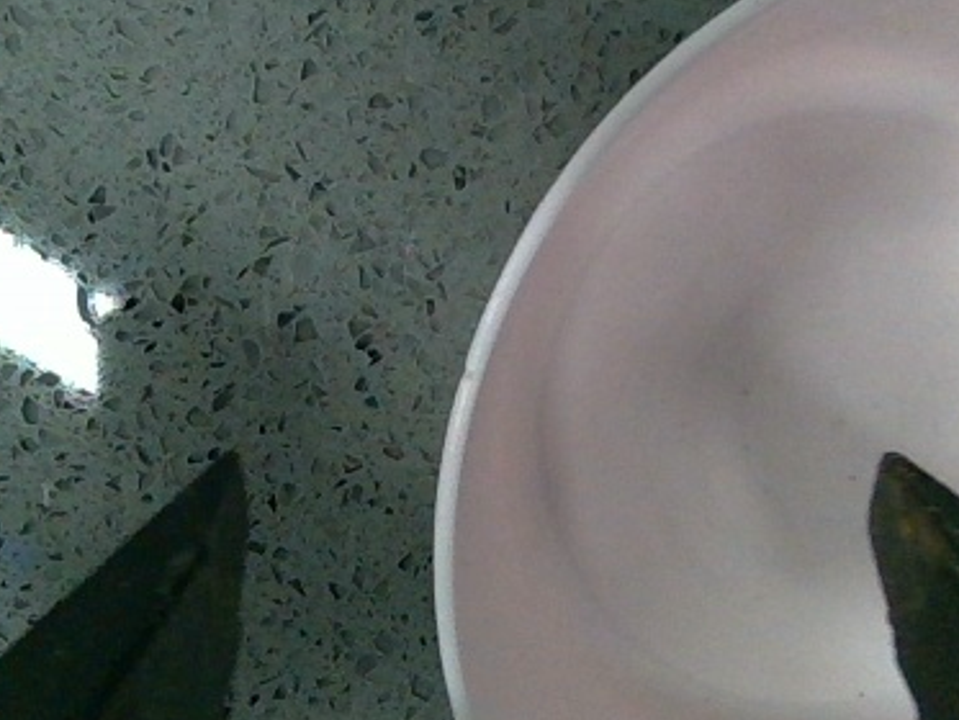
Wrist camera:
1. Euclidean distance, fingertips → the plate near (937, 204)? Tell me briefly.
Around 7.1 cm to the plate near (937, 204).
